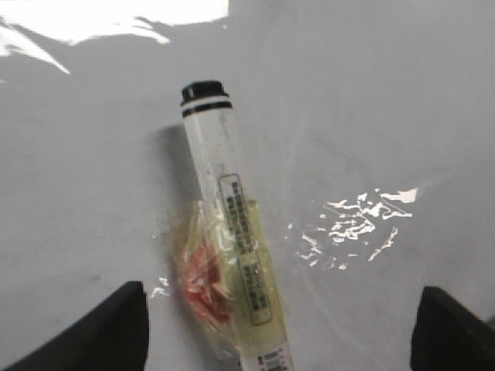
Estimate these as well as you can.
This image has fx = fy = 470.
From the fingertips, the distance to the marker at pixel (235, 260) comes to 2.5 centimeters.
